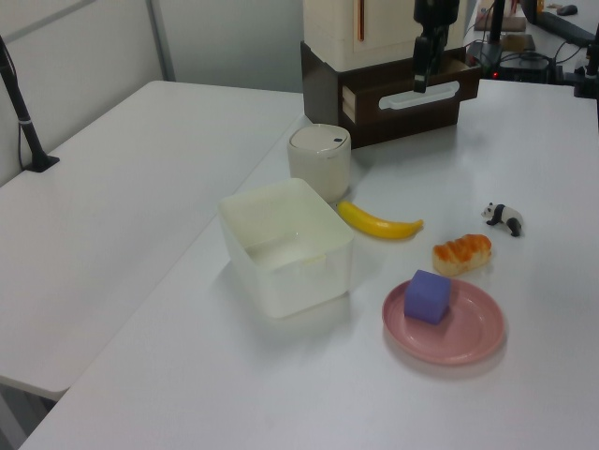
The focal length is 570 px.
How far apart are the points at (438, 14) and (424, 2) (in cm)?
3.1
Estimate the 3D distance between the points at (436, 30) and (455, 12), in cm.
4.0
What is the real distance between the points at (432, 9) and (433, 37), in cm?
4.5
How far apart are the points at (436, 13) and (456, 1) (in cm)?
3.7
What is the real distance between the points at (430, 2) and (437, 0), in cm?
1.2
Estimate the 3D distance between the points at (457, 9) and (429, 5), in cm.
5.2
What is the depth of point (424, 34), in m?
0.975
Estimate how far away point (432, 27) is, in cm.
96.5
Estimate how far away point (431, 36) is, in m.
0.971
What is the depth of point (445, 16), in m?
0.952
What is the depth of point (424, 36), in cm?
97.6
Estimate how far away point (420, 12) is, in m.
0.965
